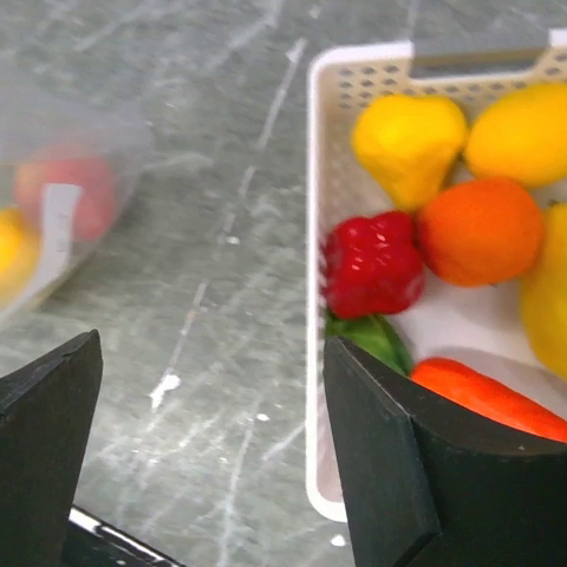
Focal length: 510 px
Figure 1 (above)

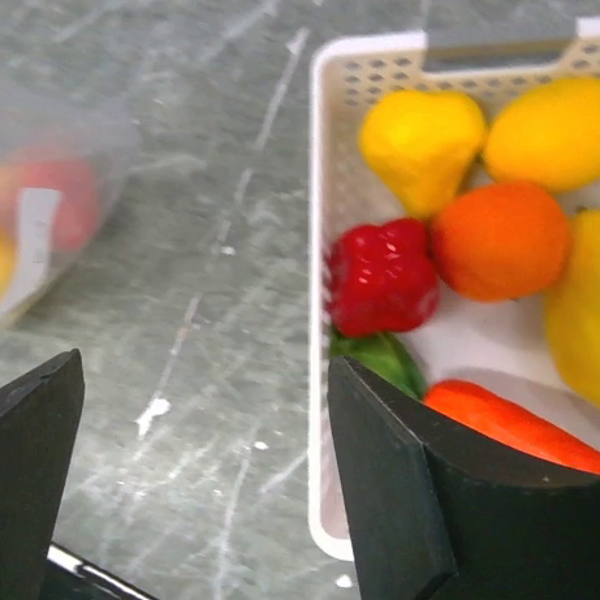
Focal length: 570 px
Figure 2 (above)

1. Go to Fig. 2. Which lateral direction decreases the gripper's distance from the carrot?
Right.
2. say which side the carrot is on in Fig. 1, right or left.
Right.
